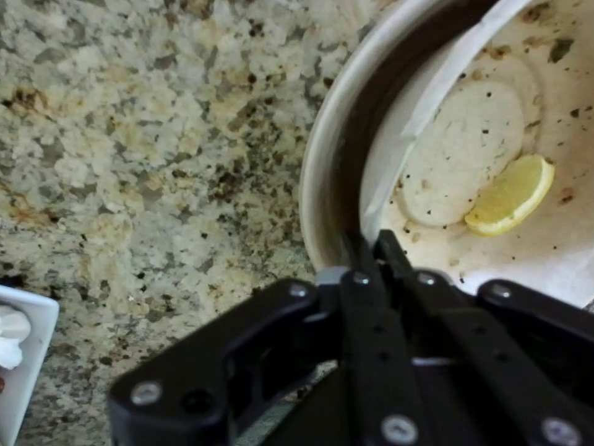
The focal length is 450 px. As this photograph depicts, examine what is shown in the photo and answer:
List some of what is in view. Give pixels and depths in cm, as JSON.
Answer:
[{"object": "lemon wedge", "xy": [511, 195], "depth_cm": 26.4}]

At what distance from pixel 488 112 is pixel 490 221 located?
2.45 inches

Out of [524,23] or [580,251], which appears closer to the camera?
[524,23]

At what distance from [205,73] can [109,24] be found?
49 mm

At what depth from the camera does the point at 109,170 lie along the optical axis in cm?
25.0

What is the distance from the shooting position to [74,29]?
0.694 ft

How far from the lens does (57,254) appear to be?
27.2cm

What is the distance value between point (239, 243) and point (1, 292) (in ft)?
0.441

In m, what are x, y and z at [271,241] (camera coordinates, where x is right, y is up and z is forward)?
(-0.017, -0.012, 0.292)

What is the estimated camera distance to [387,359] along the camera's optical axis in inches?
3.46

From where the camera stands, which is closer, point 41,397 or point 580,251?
point 580,251

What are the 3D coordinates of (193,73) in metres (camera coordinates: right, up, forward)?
(-0.053, 0.076, 0.231)

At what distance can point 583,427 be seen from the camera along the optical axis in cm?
7.0

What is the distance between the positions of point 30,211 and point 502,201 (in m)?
0.272

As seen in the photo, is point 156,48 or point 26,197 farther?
point 26,197

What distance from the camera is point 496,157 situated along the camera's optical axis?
0.271 meters

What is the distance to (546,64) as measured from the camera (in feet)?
0.784

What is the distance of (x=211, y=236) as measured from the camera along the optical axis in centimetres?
28.3
